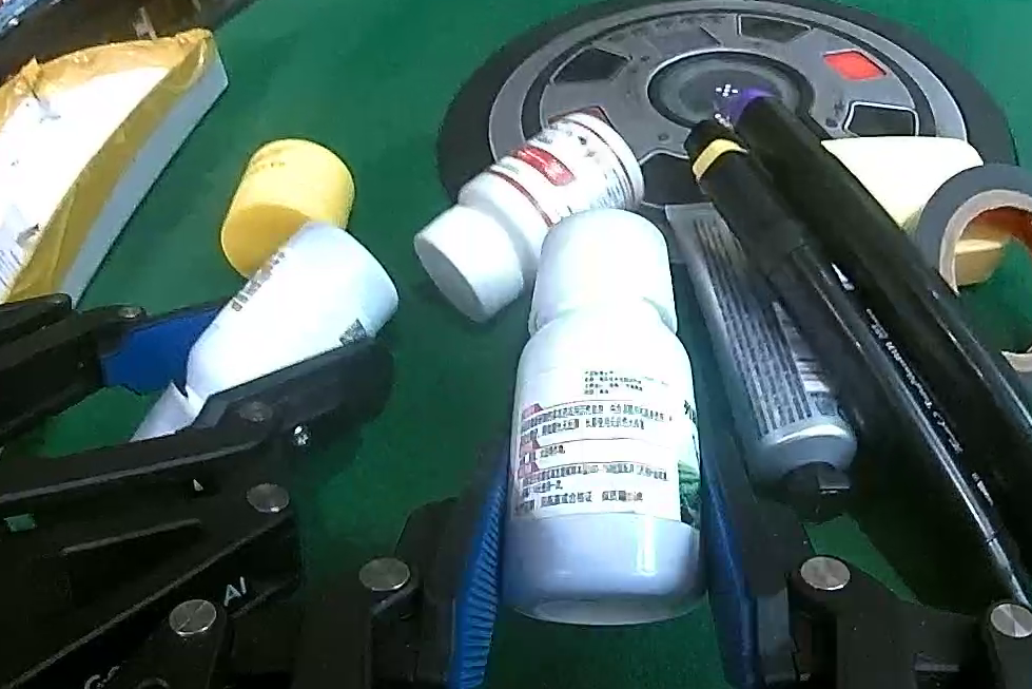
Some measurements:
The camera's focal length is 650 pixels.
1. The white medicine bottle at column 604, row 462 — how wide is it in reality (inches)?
The white medicine bottle at column 604, row 462 is roughly 1.2 in across.
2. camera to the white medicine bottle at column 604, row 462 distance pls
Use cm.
Relative to the camera, the white medicine bottle at column 604, row 462 sits at a depth of 9.8 cm.
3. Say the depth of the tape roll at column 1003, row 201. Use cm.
The tape roll at column 1003, row 201 lies at roughly 14.0 cm from the camera.
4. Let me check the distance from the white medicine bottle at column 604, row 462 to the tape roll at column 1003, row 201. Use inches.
In the real scene, the white medicine bottle at column 604, row 462 and the tape roll at column 1003, row 201 are separated by 4.7 in, point to point.
